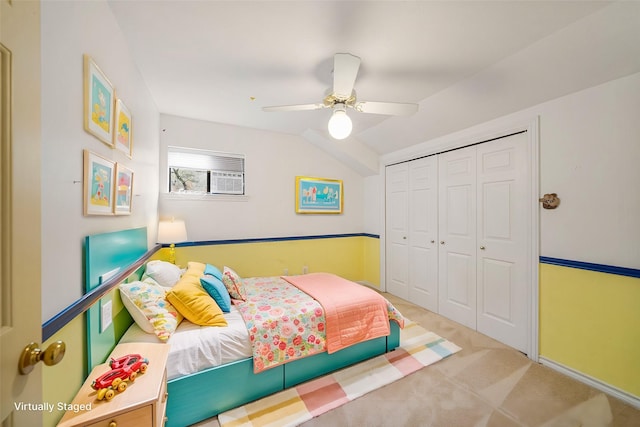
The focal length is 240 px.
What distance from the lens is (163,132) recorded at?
9.91ft

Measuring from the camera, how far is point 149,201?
2.44 m

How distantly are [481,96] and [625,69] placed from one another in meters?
0.85

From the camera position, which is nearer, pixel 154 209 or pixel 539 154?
pixel 539 154

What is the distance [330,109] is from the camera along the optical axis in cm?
285

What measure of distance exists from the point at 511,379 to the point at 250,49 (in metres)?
3.24

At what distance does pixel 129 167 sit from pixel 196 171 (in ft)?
4.85

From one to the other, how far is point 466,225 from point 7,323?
329 centimetres

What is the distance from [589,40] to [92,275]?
3.22 metres

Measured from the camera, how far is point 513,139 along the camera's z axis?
2383mm

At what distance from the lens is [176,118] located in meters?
3.08

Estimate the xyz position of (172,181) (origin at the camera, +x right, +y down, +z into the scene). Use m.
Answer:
(-1.89, -0.41, 3.12)

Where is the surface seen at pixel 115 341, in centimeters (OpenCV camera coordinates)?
(-123, 77, 146)

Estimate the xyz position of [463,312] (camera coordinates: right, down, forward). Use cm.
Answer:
(167, 115, 283)

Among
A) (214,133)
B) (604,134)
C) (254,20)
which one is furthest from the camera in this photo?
(214,133)

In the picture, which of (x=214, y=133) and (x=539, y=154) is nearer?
(x=539, y=154)

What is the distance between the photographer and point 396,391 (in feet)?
5.91

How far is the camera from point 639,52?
155cm

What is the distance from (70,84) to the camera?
1031 millimetres

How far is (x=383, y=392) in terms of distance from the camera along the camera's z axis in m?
1.79

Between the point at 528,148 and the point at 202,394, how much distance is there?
128 inches

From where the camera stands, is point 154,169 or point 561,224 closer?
point 561,224

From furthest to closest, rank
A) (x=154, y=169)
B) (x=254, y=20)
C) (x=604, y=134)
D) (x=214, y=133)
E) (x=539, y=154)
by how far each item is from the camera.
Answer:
(x=214, y=133), (x=154, y=169), (x=539, y=154), (x=604, y=134), (x=254, y=20)
